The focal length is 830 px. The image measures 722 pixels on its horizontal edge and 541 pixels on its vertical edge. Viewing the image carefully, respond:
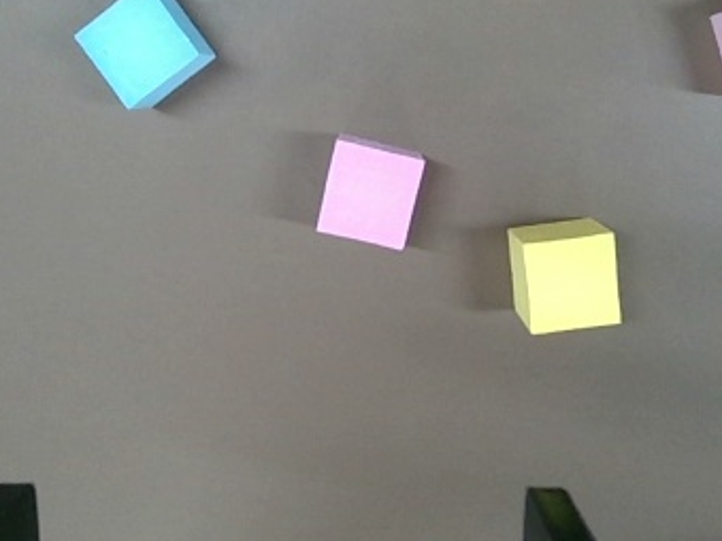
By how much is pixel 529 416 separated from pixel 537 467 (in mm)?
42

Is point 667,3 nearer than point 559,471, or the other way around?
point 667,3

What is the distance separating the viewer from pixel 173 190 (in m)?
0.60

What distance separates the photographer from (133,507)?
0.66 m

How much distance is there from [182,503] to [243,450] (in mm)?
69

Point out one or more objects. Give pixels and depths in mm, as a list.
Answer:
- light blue block (145, 41): 520 mm

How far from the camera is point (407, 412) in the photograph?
0.64 meters

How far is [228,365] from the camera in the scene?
24.97 inches

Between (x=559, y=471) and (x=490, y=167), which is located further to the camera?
(x=559, y=471)

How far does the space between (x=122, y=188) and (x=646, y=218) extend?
384mm

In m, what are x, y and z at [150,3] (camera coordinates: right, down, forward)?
(-0.135, -0.171, 0.514)

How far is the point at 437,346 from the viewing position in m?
0.63

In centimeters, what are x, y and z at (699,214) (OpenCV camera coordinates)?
(24.4, -4.1, 60.2)

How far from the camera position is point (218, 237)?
0.61 meters

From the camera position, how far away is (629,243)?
0.61 metres

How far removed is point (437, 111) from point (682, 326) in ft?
0.80

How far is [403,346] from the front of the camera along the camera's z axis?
2.063 feet

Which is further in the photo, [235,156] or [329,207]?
[235,156]
